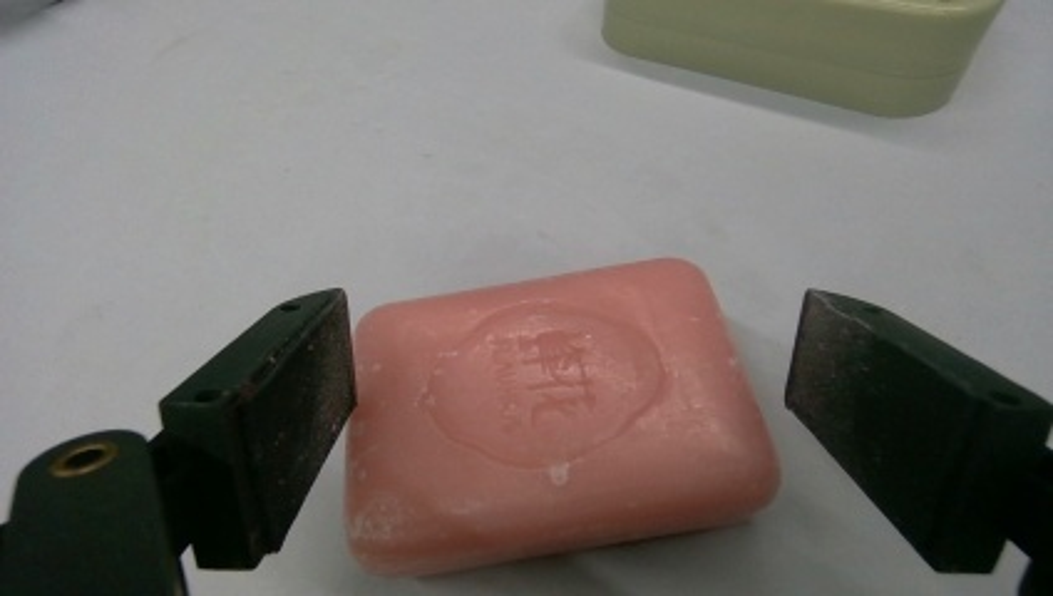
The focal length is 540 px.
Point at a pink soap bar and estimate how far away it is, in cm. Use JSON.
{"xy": [557, 430], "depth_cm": 10.0}
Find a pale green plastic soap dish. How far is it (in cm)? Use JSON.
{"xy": [872, 55], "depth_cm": 16.2}
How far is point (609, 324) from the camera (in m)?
0.111
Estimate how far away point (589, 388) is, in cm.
10.3
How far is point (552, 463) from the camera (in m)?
0.097
